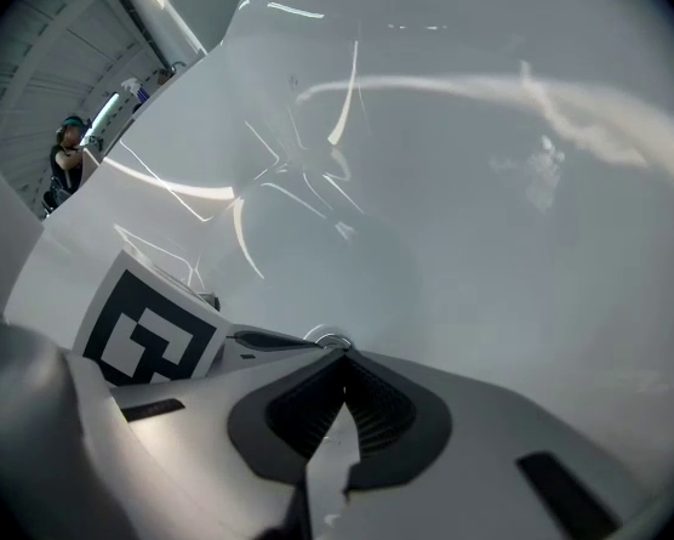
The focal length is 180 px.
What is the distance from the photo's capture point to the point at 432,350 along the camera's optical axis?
169 mm

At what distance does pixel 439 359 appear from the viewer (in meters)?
0.161

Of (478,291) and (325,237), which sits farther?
(325,237)

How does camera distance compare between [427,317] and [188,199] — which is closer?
[427,317]

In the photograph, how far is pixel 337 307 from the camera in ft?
0.821

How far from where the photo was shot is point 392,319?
203 millimetres

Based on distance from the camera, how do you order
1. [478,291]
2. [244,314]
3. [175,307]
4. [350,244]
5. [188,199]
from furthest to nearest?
[188,199], [244,314], [350,244], [478,291], [175,307]

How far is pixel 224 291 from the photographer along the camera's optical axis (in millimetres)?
391

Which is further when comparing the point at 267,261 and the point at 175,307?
the point at 267,261

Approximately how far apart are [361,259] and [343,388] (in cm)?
17.4

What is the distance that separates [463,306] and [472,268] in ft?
0.121

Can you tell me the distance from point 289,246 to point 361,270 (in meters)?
0.170

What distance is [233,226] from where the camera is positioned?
0.504 m

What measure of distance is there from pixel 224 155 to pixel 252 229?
0.391 metres

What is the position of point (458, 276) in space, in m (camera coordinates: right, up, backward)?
(0.117, -0.007, -0.156)

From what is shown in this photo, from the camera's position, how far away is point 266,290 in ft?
1.100

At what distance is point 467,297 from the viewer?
0.151 metres

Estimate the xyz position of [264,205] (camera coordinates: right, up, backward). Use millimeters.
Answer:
(-198, 174, -467)

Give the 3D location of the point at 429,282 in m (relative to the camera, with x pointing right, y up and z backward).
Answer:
(0.096, -0.013, -0.178)

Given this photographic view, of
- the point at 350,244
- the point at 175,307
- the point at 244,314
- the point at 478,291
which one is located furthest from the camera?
the point at 244,314

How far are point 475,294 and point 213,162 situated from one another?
83.7cm

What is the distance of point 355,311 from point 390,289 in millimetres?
55

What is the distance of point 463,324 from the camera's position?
0.498 feet
